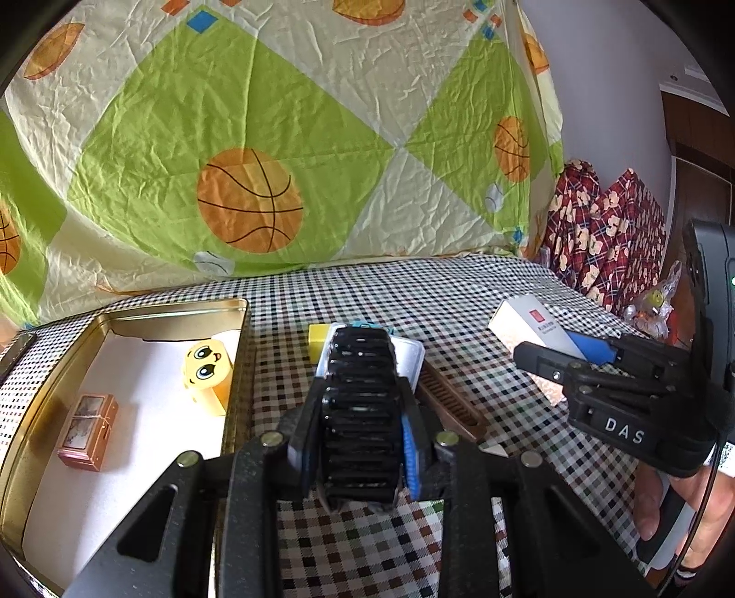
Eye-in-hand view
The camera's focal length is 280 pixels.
* **the point at (363, 157) camera distance:** 385 mm.
* **camera depth of the point at (415, 283):** 432 mm.
* **distance from the point at (284, 201) to the point at (200, 140):** 156 mm.
* **true distance the point at (432, 458) to the point at (403, 272):** 417 mm.
* **line length the point at (488, 143) to the point at (415, 283):** 352 mm.
* **the point at (432, 458) z distance from camera:** 73 mm.
* **farthest of the point at (284, 201) and the point at (488, 143):** The point at (488, 143).
* **camera proximity the point at (403, 272) vs the point at (200, 140):** The point at (200, 140).
